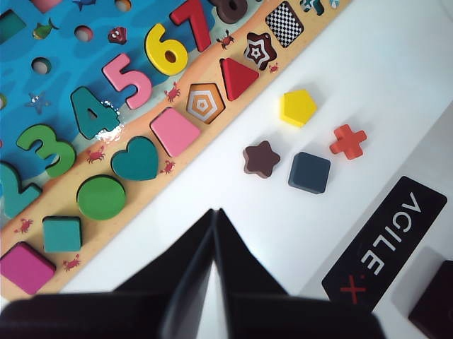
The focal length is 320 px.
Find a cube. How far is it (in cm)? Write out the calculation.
Pixel: (309, 173)
Opposite edges: (304, 190), (315, 155)
Apparent span = √((315 - 304)² + (190 - 155)²) = 37 px
Actual span ≈ 2.9 cm
Depth = focal length × actual span / apparent span = 320 × 2.9 / 37 = 25.1 cm
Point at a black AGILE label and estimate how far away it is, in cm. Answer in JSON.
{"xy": [386, 244], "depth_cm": 29.8}
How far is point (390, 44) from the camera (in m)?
0.301
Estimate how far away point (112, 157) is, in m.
0.209
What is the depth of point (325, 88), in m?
0.277
